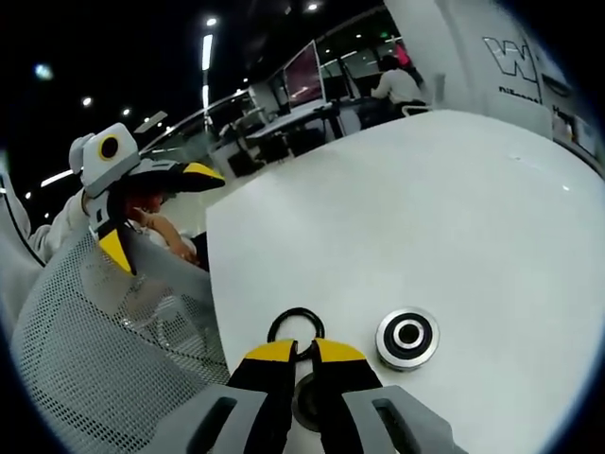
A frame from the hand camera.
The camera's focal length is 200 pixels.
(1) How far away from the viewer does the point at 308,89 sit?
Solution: Around 56 cm
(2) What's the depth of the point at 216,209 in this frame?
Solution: Around 43 cm
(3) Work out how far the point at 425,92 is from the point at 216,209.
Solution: Around 240 cm
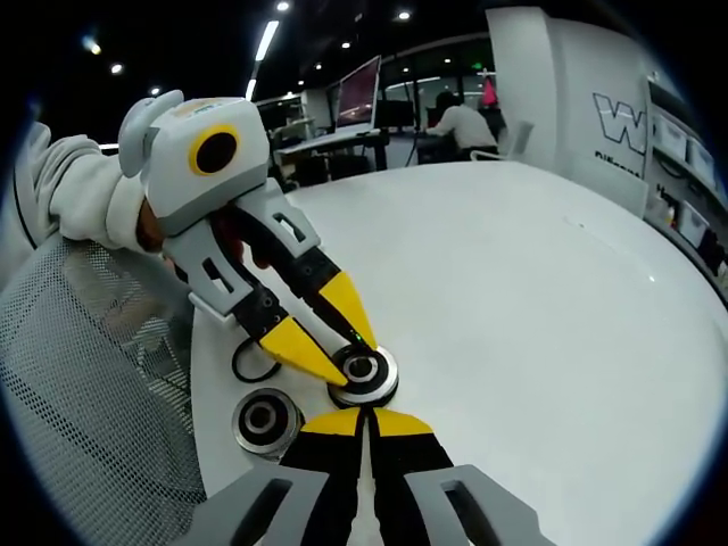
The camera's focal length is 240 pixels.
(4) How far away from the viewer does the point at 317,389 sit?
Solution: Around 14 cm
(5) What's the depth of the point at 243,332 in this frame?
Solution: Around 19 cm
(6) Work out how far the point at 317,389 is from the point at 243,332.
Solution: Around 9 cm
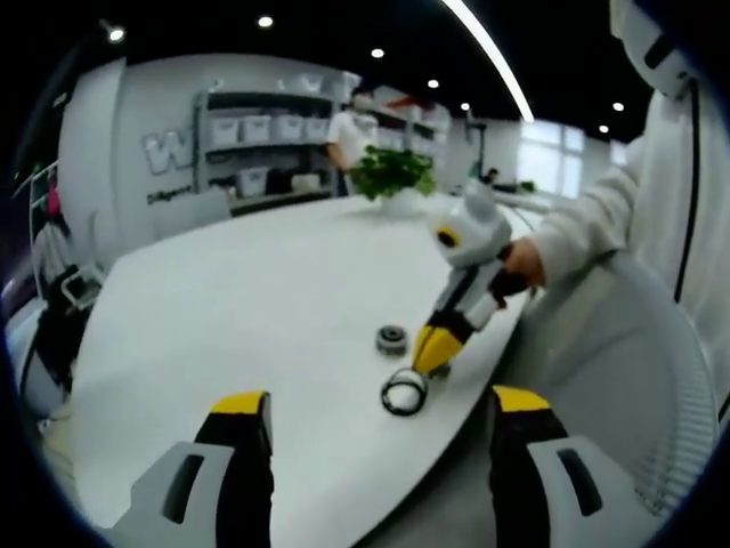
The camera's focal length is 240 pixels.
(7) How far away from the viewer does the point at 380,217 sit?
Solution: Around 98 cm
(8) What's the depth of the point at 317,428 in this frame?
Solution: Around 20 cm
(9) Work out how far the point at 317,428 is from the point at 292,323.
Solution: Around 18 cm
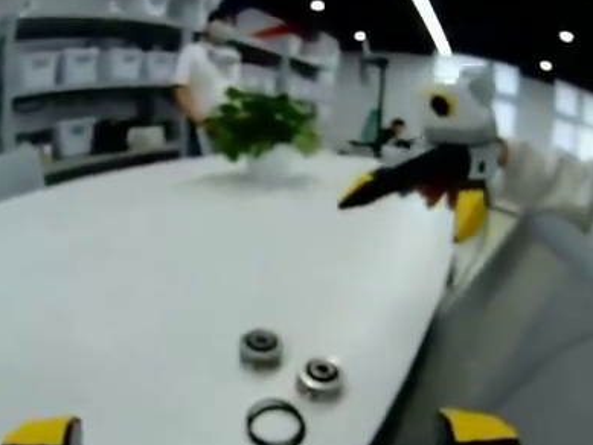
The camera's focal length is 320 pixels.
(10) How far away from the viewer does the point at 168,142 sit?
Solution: Around 269 cm
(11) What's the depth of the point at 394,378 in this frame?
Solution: Around 28 cm
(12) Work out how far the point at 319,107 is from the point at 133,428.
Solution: Around 471 cm
